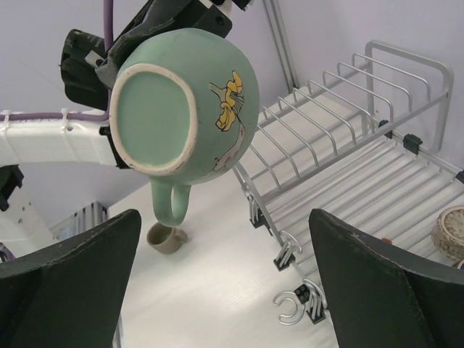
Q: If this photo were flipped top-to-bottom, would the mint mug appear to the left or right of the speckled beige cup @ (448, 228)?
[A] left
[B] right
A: [A]
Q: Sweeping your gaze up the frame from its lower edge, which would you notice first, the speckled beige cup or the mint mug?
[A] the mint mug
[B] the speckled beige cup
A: [B]
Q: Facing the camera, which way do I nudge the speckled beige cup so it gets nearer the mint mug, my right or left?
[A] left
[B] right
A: [B]
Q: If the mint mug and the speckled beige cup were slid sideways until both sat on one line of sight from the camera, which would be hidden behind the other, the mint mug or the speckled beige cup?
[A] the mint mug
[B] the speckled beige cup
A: [B]
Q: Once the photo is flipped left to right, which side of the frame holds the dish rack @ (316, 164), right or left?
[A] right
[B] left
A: [B]
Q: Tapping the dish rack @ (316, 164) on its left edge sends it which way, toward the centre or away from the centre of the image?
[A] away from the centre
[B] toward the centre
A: [A]
